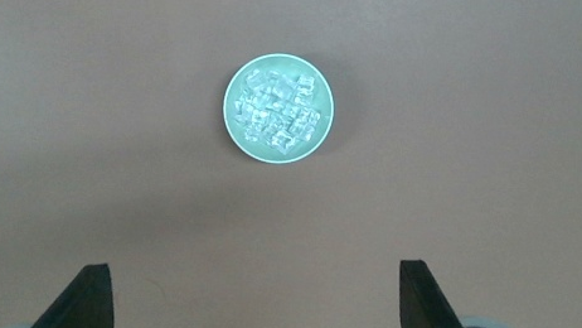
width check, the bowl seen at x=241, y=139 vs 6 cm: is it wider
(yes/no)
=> yes
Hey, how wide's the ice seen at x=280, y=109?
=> Somewhere near 10.1 cm.
